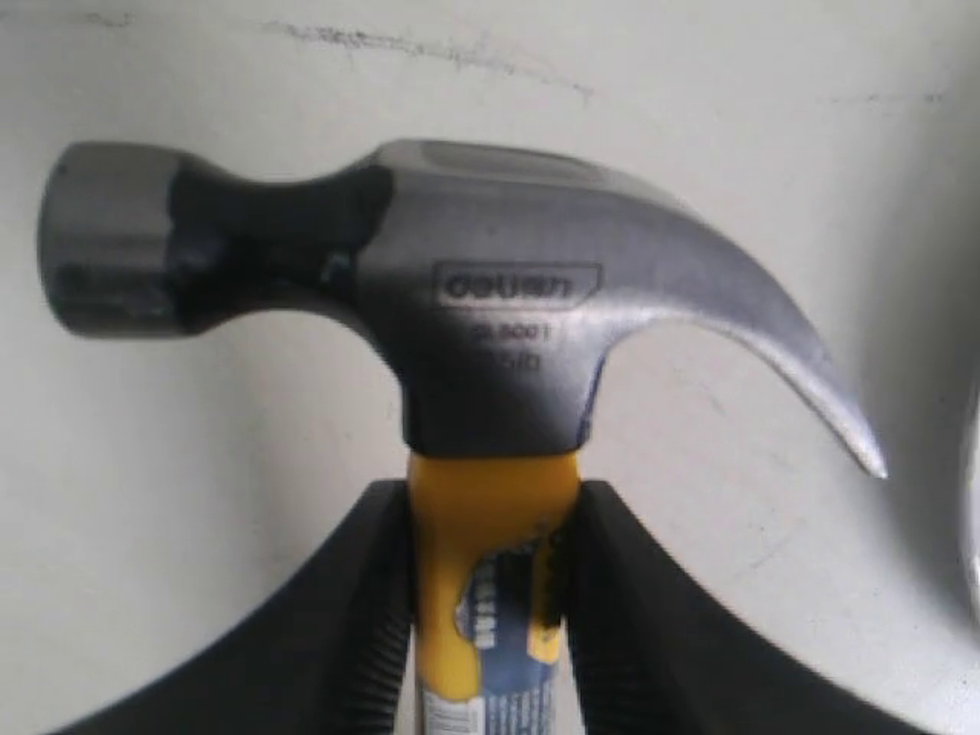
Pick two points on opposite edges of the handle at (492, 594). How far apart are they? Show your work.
Actual span ≈ 2.0 cm
Edge pixels: (418, 594), (561, 594)
Span in the image = 561 - 418 = 143 px
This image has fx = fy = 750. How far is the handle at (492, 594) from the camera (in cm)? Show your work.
Depth = focal length × actual span / span in the image = 750 × 2.0 / 143 = 10.5 cm
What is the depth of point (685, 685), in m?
0.066
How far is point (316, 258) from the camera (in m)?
0.076
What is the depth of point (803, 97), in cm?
15.0
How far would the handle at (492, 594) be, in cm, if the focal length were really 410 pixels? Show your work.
Depth = focal length × actual span / span in the image = 410 × 2.0 / 143 = 5.7 cm
